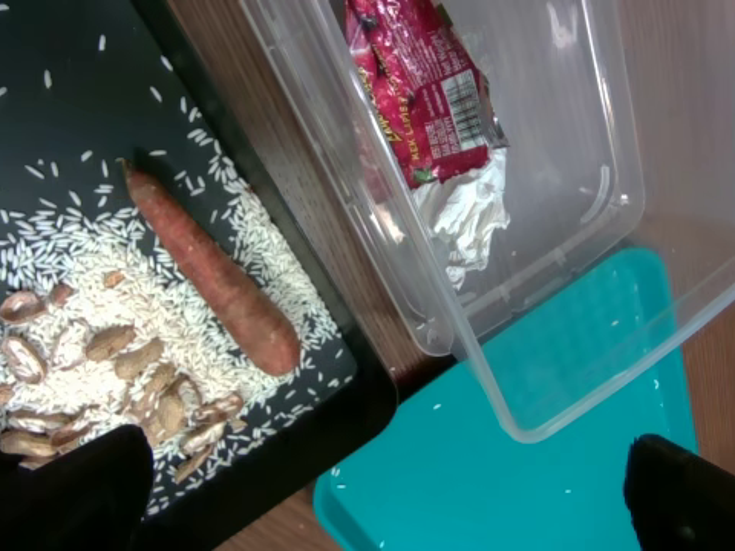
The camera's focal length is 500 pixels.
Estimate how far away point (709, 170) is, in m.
0.277
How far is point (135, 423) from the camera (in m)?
0.258
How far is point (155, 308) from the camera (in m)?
0.245
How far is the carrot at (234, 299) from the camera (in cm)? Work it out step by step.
Actual size ≈ 11.9 cm
Opposite edges: (126, 176), (293, 367)
Size in the image = sqrt((293 - 126)^2 + (367 - 176)^2) = 254 px
Distance from the camera = focal length * actual size / size in the image = 500 * 11.9 / 254 = 23.4 cm
